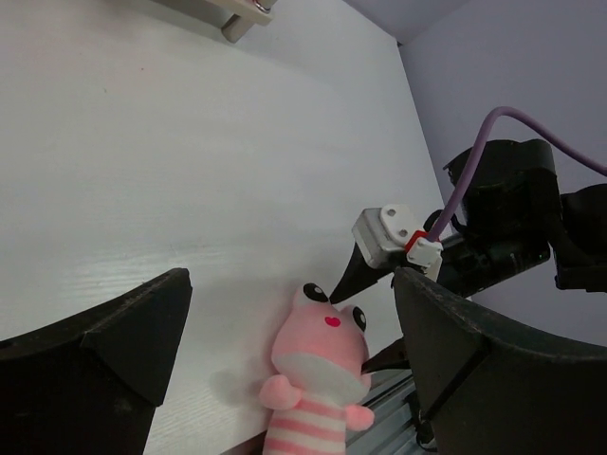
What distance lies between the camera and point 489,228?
294mm

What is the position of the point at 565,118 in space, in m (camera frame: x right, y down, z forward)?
(0.524, -0.230, 0.741)

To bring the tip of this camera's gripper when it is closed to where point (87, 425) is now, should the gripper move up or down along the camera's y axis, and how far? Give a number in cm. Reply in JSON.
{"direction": "down", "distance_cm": 2.6}

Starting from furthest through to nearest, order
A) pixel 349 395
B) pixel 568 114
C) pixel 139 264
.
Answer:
pixel 568 114, pixel 349 395, pixel 139 264

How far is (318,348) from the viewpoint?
342mm

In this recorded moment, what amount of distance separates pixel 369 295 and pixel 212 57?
0.379 meters

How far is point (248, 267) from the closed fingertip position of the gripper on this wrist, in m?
0.256

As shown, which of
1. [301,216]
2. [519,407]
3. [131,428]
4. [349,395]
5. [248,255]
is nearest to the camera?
[519,407]

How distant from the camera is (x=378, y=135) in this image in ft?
2.307

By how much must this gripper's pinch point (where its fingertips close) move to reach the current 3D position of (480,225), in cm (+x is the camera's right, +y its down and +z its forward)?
(14.5, -2.2, 14.5)

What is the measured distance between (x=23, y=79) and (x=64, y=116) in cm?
3.6

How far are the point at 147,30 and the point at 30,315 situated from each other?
0.301m

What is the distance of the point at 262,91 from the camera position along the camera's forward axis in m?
0.494

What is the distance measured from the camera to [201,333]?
13.33 inches

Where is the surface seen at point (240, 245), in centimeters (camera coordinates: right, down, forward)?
(-7.1, 1.3, 39.8)

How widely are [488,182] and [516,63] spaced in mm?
702

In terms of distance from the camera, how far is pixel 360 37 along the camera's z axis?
0.768 meters

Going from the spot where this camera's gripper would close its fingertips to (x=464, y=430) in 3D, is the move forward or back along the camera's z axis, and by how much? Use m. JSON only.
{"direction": "back", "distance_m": 0.065}

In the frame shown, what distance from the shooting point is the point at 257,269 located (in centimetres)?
40.5

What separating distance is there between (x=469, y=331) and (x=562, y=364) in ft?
0.100

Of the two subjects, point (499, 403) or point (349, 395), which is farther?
point (349, 395)

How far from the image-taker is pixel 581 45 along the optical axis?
723 mm

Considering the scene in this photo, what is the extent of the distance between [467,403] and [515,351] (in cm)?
2.5

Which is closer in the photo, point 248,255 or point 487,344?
point 487,344

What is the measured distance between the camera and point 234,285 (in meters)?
0.379

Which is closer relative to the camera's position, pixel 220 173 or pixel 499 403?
pixel 499 403

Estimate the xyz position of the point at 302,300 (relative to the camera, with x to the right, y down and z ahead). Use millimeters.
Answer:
(-4, 71, 389)
